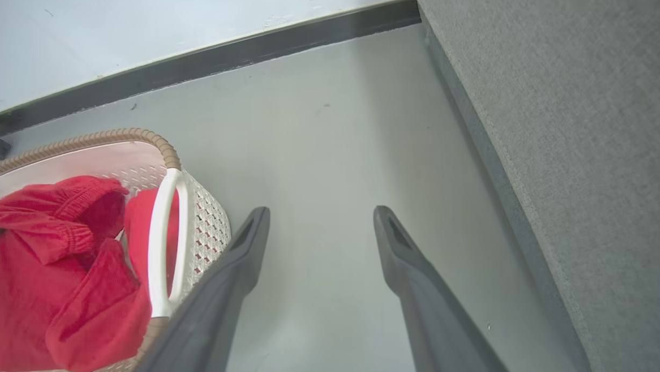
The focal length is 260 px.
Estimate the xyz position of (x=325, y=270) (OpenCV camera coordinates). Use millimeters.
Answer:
(-5, 101, 307)

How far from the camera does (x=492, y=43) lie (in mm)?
197

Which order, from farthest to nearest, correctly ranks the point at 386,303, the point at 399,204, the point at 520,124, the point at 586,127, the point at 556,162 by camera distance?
the point at 399,204
the point at 386,303
the point at 520,124
the point at 556,162
the point at 586,127

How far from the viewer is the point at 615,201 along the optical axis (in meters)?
0.122

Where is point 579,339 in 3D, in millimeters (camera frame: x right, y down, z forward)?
(162, 99, 152)

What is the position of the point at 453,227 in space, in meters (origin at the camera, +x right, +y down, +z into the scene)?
(0.146, 0.049, 0.302)

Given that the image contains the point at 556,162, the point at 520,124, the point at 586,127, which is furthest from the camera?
the point at 520,124

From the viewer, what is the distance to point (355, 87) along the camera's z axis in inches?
16.10

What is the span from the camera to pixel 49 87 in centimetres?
45.0

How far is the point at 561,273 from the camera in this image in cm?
16.3

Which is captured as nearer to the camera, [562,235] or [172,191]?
[562,235]

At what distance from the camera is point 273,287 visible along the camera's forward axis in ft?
1.012

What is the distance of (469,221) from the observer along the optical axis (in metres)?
0.302

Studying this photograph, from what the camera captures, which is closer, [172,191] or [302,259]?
[172,191]

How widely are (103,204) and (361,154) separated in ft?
1.021

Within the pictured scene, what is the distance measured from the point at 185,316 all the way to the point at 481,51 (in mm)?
258

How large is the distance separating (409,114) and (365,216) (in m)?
0.162

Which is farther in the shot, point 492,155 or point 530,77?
point 492,155

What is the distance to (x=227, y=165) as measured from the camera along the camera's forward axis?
0.391 meters

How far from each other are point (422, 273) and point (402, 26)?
0.473 meters

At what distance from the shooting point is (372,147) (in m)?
0.363

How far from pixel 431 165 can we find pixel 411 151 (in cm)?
3.2
